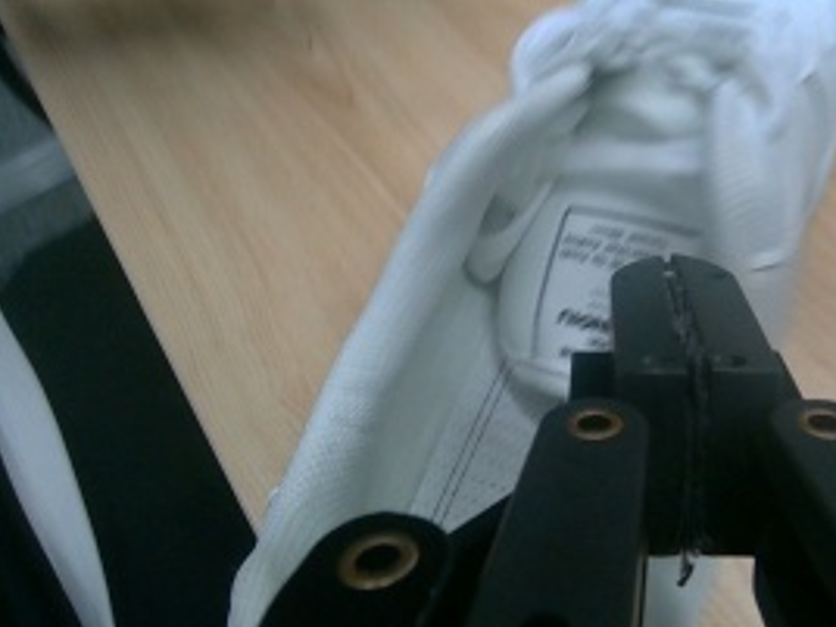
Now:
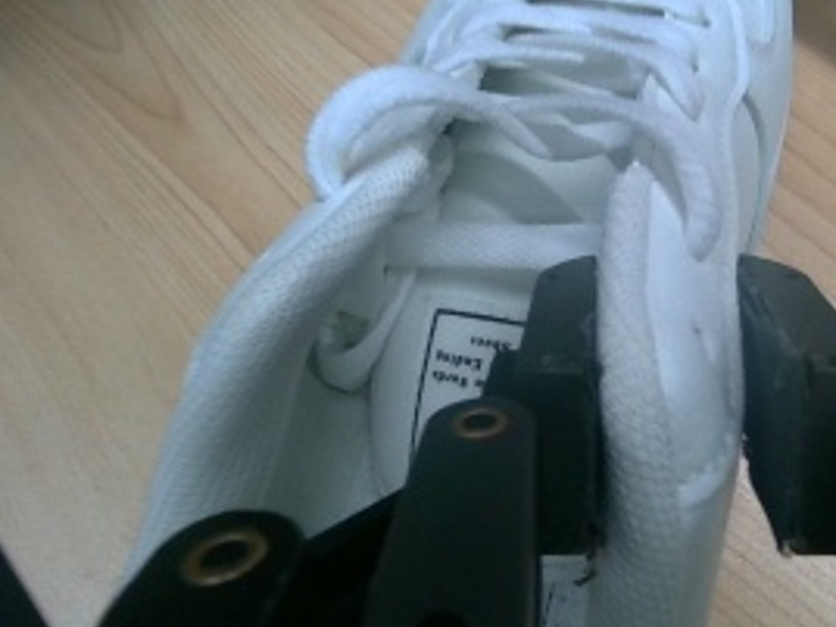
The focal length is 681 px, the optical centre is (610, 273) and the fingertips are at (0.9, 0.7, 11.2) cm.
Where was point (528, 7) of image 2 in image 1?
[654, 5]
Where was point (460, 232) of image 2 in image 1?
[591, 150]
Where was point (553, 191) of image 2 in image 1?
[664, 122]
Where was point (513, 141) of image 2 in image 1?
[639, 80]
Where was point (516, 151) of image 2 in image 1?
[640, 90]
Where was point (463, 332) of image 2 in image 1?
[587, 222]
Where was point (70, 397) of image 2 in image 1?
[249, 295]
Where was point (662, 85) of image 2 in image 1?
[748, 57]
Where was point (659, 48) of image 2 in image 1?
[747, 33]
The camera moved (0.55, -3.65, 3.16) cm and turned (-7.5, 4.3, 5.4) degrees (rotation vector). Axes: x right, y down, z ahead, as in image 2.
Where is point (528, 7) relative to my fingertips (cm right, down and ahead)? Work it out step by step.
Same point in image 1: (654, 5)
Lens distortion: small
With the camera's turn undone = (654, 5) rotated by (7.5, -4.3, -5.4) degrees = (573, -105)
Parallax in y = -105 - 7 = -112 px
Pixels from centre = -105 - 273 = -378 px
Depth = (focal length · move down - pixels from centre · move ahead) / parallax = (681 · (-3.65) - (-378) · 3.16) / (-112) = (-2485.65 - (-1194.48)) / (-112) = -1291.17 / (-112) = 11.5 cm
Right of the camera = (x - centre x) · depth / focal length = (528 - 610) · 11.5 / 681 = -1.4 cm
Down from the camera = (y - centre y) · depth / focal length = (7 - 273) · 11.5 / 681 = -4.5 cm
Offset = (right, down, depth) - fingertips = (-1.4, -4.5, 11.5) - (0.9, 0.7, 11.2) = (-2.3, -5.2, 0.3) cm
Would the fingertips close on that exact spot? no
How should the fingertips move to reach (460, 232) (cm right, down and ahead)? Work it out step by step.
Same point in image 1: (591, 150)
Lens distortion: small
With the camera's turn undone = (591, 150) rotated by (7.5, -4.3, -5.4) degrees = (522, 59)
Parallax in y = 59 - 232 = -173 px
Pixels from centre = 59 - 273 = -214 px
Depth = (focal length · move down - pixels from centre · move ahead) / parallax = (681 · (-3.65) - (-214) · 3.16) / (-173) = (-2485.65 - (-676.24)) / (-173) = -1809.41 / (-173) = 10.5 cm
Right of the camera = (x - centre x) · depth / focal length = (460 - 610) · 10.5 / 681 = -2.3 cm
Down from the camera = (y - centre y) · depth / focal length = (232 - 273) · 10.5 / 681 = -0.6 cm
Offset = (right, down, depth) - fingertips = (-2.3, -0.6, 10.5) - (0.9, 0.7, 11.2) = (-3.2, -1.3, -0.7) cm
Would the fingertips close on that exact spot? maybe
